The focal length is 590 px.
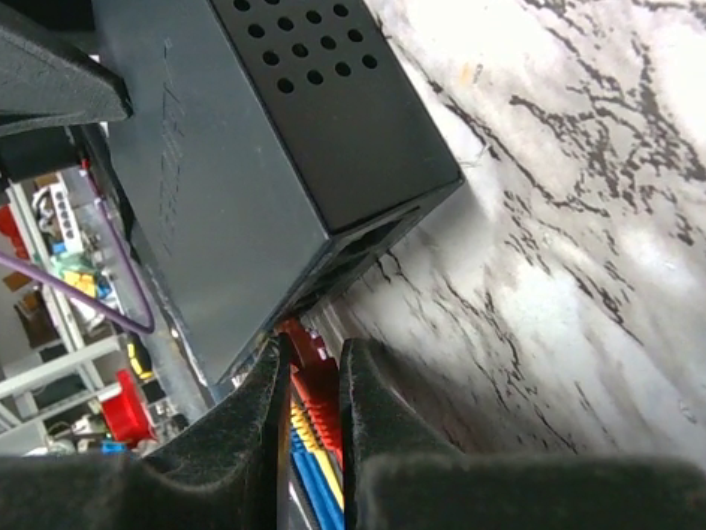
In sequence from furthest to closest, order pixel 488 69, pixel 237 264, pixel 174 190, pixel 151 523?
1. pixel 174 190
2. pixel 237 264
3. pixel 488 69
4. pixel 151 523

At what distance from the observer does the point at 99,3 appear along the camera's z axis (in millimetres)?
146

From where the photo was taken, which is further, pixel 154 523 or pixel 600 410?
pixel 600 410

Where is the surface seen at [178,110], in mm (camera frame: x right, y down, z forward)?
(-36, -32, 122)

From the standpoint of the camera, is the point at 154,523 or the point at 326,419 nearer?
the point at 154,523

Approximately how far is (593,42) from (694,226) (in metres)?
0.02

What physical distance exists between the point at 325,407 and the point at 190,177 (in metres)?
0.06

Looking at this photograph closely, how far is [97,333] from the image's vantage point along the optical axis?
218.2cm

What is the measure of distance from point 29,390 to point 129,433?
1396mm

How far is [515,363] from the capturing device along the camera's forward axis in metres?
0.10

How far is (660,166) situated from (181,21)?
3.10 inches

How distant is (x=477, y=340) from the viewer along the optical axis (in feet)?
0.35

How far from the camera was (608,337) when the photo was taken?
0.257 feet

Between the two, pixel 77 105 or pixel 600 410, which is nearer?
pixel 600 410

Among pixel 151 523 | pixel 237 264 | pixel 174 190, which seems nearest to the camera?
pixel 151 523

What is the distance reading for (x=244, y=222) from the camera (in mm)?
111

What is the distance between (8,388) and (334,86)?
7.343ft

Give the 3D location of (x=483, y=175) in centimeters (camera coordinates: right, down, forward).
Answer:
(1.9, -1.3, 8.7)

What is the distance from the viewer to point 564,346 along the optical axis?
86mm

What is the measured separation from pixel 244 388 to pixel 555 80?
0.07 m

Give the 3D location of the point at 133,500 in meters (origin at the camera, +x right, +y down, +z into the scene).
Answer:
(-0.015, 0.016, 0.039)

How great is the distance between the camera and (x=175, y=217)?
0.543ft

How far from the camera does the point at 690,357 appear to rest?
6.8 cm
